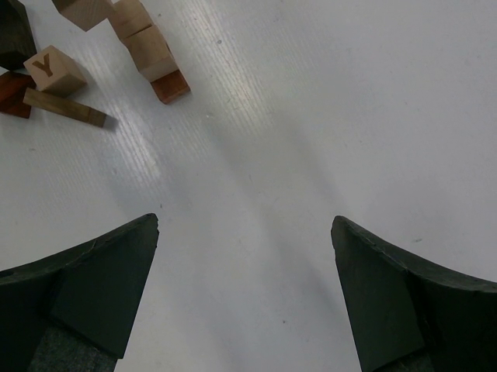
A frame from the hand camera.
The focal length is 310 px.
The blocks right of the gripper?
No
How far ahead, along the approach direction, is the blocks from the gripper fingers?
~16.1 cm
